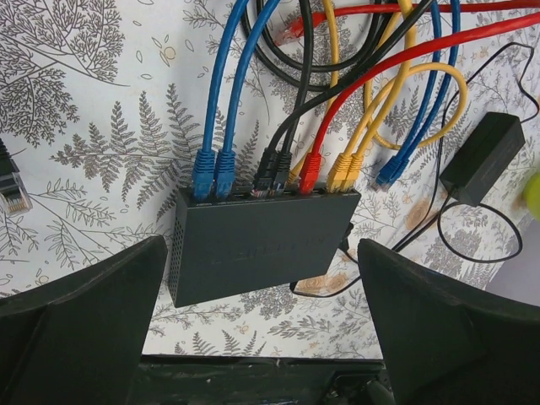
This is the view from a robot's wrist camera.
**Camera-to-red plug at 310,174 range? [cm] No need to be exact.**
26 centimeters

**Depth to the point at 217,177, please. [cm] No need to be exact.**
23 centimeters

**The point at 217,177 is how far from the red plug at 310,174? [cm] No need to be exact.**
8 centimeters

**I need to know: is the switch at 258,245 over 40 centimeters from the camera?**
no

